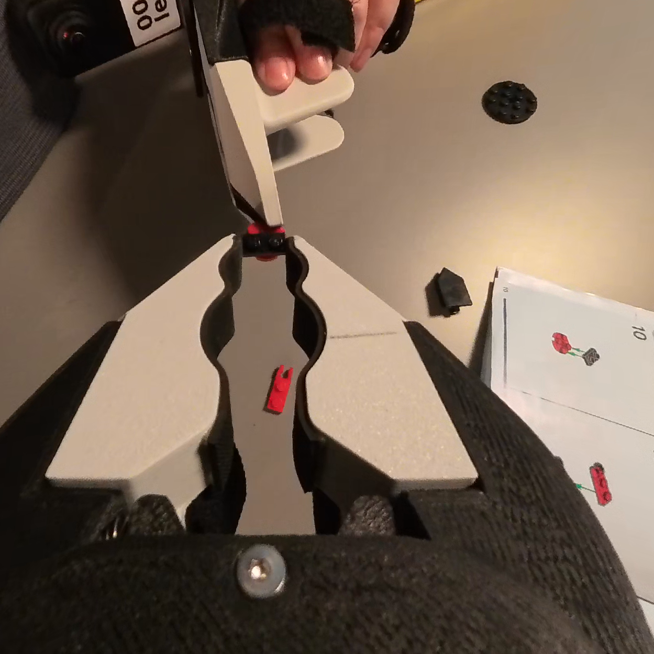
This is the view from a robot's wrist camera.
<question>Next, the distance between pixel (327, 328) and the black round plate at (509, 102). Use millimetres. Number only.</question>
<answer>264</answer>
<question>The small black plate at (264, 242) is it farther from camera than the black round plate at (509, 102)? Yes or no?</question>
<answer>No</answer>
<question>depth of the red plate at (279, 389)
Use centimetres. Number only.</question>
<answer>21.2</answer>
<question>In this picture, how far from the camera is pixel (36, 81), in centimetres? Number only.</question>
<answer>20.3</answer>
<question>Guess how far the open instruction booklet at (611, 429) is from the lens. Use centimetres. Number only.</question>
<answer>21.8</answer>
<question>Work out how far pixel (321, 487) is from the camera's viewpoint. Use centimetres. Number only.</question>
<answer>7.9</answer>
